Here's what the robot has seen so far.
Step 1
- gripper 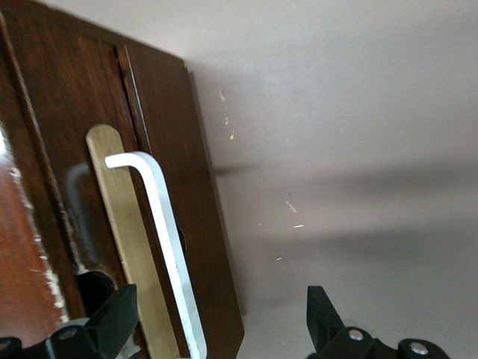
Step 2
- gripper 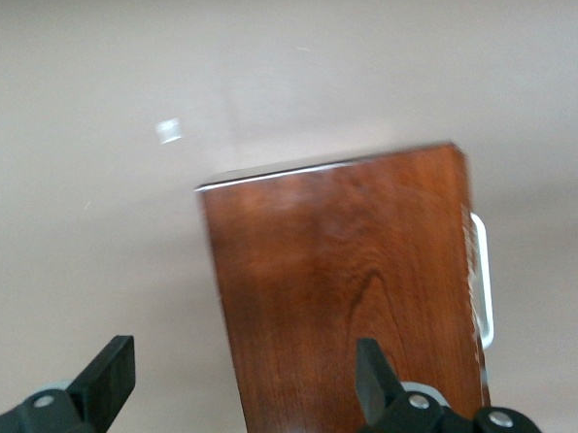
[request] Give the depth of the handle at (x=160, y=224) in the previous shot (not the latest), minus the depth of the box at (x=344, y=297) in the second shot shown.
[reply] -8.1 inches.
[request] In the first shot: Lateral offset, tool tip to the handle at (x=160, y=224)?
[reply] Left: 1.5 inches.
